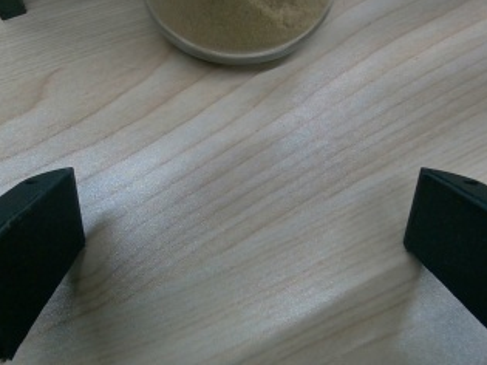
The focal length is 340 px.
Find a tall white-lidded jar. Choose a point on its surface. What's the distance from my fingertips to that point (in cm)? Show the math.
Where the fingertips would meet: at (246, 185), depth ≈ 11.2 cm
Tall white-lidded jar: at (240, 23), depth ≈ 13.6 cm
Forward = object depth - fingertip depth = 13.6 - 11.2 = 2.4 cm
Right of the fingertips ≈ 0.0 cm
Down from the fingertips ≈ -6.5 cm
Total distance = √(forward² + right² + down²) = √(2.4² + 0.0² + (-6.5)²) = 6.9 cm
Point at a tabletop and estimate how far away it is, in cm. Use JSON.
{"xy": [237, 186], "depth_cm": 11.9}
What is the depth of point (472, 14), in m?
0.157
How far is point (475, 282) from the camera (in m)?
0.072
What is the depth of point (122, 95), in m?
0.135
